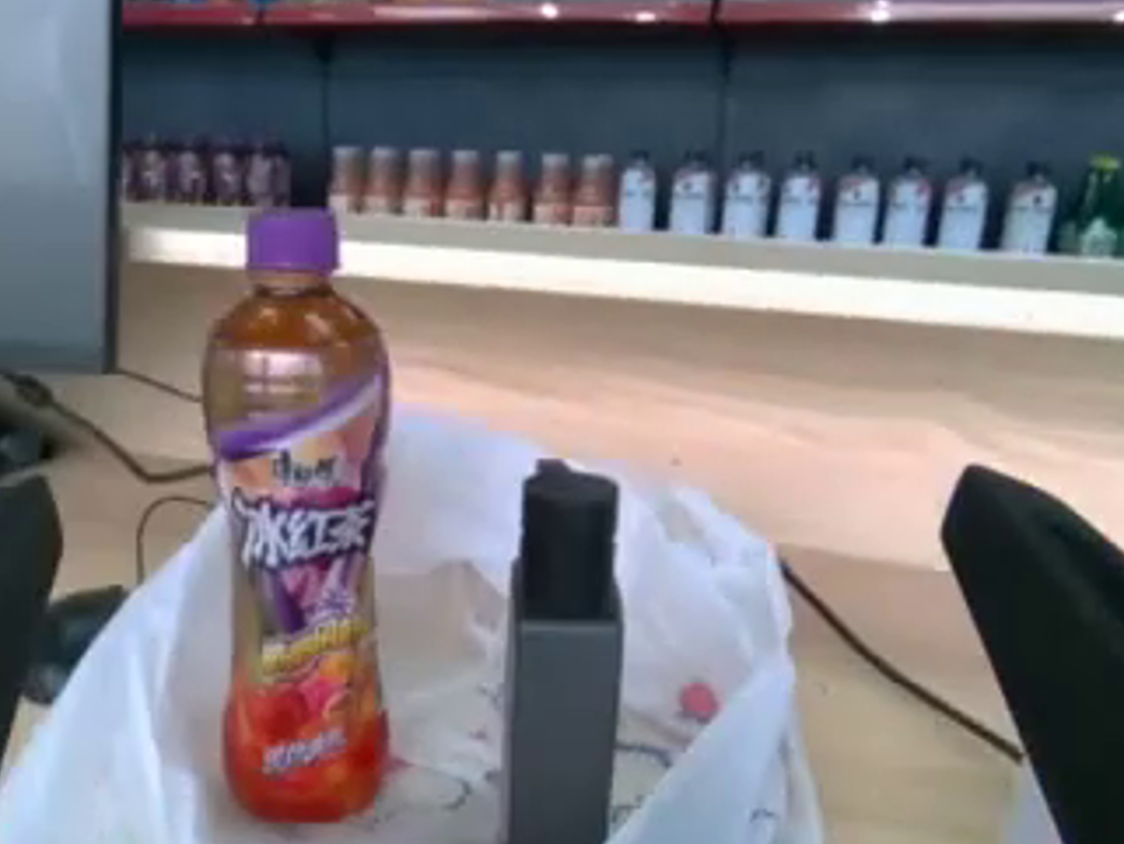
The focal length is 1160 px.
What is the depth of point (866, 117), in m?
1.853
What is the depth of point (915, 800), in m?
0.450
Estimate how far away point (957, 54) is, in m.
1.723
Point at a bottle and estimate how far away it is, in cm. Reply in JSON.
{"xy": [295, 344], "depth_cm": 35.9}
